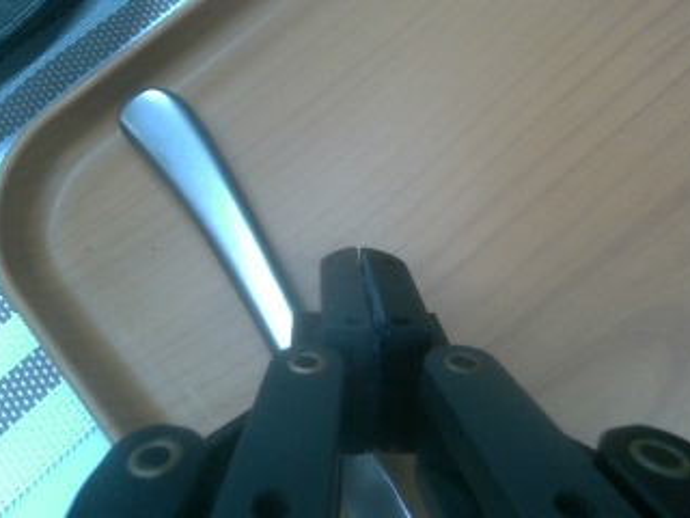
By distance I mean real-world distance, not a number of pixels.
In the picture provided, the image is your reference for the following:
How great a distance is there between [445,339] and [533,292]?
0.150ft

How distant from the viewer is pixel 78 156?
0.120 meters

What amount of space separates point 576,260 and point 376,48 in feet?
0.252

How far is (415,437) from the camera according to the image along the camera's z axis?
0.263ft

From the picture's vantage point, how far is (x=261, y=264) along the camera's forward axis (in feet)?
0.373

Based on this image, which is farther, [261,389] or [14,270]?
[14,270]

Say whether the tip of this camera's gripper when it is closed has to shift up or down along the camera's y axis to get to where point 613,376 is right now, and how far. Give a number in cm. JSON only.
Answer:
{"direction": "down", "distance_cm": 2.0}

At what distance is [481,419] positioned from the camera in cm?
6.0

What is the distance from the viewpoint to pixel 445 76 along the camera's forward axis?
129 millimetres

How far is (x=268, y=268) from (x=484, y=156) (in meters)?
0.063

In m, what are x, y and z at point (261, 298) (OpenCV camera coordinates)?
(-0.020, 0.010, 0.112)

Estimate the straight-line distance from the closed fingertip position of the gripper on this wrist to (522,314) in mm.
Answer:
41

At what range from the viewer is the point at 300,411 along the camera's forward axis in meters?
0.060

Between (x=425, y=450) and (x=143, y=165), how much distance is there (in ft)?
0.321

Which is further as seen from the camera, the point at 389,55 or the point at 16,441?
the point at 389,55

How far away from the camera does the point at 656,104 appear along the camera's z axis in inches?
5.05

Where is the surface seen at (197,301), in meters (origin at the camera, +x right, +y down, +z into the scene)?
(-0.037, 0.010, 0.114)

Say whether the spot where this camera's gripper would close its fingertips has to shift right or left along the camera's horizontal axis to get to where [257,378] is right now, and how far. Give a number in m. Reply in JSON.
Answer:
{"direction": "left", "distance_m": 0.022}

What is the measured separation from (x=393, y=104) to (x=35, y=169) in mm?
95

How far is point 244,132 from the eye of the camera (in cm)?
12.4

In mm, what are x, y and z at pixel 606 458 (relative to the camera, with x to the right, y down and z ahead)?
(31, 24, 58)

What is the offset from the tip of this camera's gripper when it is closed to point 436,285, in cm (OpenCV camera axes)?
(2.0, -0.1, 0.2)

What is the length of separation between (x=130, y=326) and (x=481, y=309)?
3.38 inches

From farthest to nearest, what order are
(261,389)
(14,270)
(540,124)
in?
(540,124), (14,270), (261,389)

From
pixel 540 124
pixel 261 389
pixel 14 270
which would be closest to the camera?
pixel 261 389

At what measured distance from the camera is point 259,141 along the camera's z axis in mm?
124
